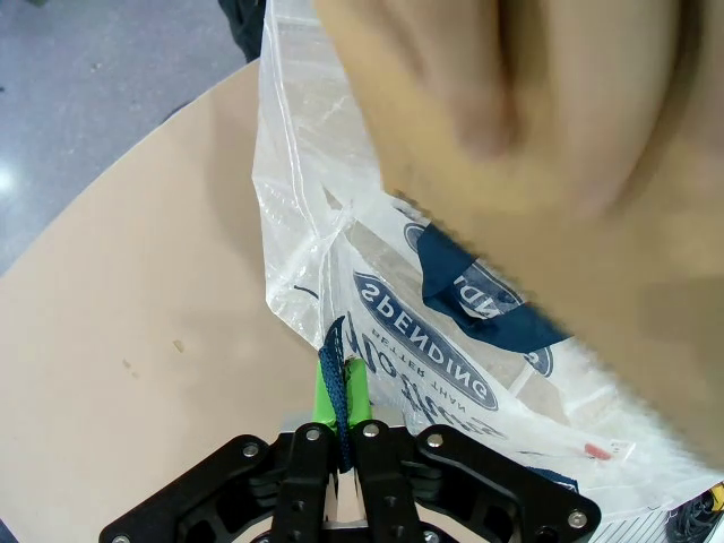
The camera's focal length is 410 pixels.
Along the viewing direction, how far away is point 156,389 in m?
About 0.336 m
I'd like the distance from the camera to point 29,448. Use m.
About 0.309 m
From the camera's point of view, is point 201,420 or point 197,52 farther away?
Point 197,52
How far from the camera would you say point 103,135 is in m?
About 1.207 m
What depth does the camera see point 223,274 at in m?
About 0.353 m
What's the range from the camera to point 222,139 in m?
About 0.363 m
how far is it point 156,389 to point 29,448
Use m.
About 0.189 m
